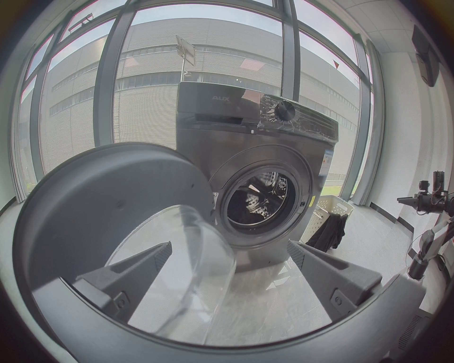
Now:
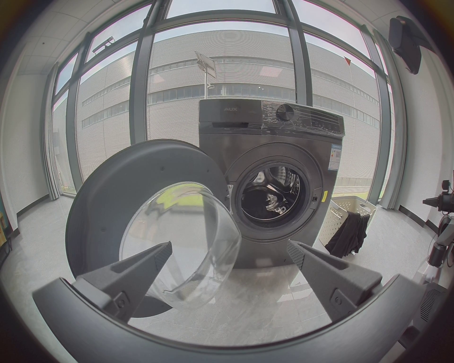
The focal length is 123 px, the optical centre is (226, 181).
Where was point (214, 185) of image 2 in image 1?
[200, 201]
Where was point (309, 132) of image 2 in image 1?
[306, 136]
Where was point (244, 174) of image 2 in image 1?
[232, 180]
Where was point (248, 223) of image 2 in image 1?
[234, 232]
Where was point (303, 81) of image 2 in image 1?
[292, 78]
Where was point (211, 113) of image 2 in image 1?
[195, 102]
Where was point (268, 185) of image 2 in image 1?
[250, 185]
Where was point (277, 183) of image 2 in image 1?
[259, 183]
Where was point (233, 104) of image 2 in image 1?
[226, 93]
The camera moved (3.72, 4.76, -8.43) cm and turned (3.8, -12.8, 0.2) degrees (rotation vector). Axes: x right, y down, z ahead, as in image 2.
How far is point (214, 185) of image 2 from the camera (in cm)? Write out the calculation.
In image 1: (200, 201)
Lens distortion: small
Corrected for the turn = (200, 201) rotated by (-3.8, 12.8, -0.2) degrees = (228, 209)
Disparity in y = 209 - 185 = 24 px
Pixels from centre = 209 - 181 = 28 px
Depth = (focal length * move down - pixels from centre * move ahead) / disparity = (123 * 4.76 - 28 * (-8.43)) / 24 = (585.48 - (-236.04)) / 24 = 821.52 / 24 = 34.2 cm
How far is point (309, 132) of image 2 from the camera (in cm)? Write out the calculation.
In image 1: (306, 136)
Lens distortion: too large to triangulate
Depth by eye: about 37.6 cm
